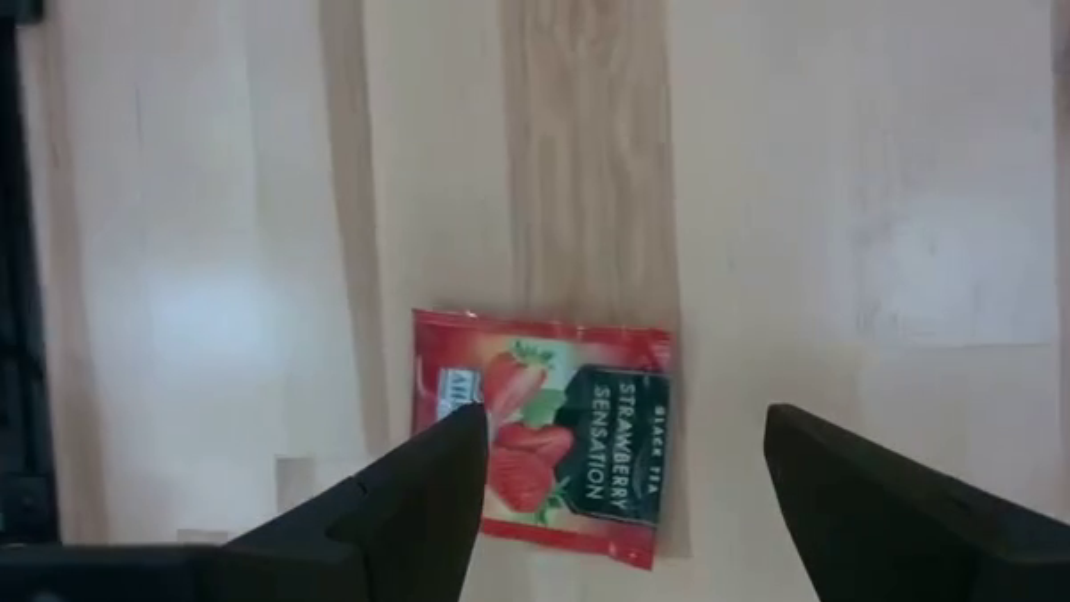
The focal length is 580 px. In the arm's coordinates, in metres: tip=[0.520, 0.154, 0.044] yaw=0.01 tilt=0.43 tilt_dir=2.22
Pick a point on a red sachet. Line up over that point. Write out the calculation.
Red sachet: at (547, 433)
Going straight down, the gripper lands at: (655, 392)
Error right in the picture ≈ -0.029 m
Error up in the picture ≈ -0.013 m
Picture right, in the arm's axes = (cos(yaw), sin(yaw)) = (cos(0.01), sin(0.01)) = (1.000, 0.010)
Picture up, in the arm's axes = (-sin(yaw), cos(yaw)) = (-0.010, 1.000)
Move = error right × picture right + error up × picture up = -0.029 × (1.000, 0.010) + (-0.013) × (-0.010, 1.000) = (-0.029, -0.013) m
Goal = tip + move = (0.520, 0.154) + (-0.029, -0.013) = (0.491, 0.141) m
Length of the move = √((-0.029)² + (-0.013)²) = 0.032 m
Lined up before moving (within 0.02 m)? 0.032 ≥ 0.02, so no
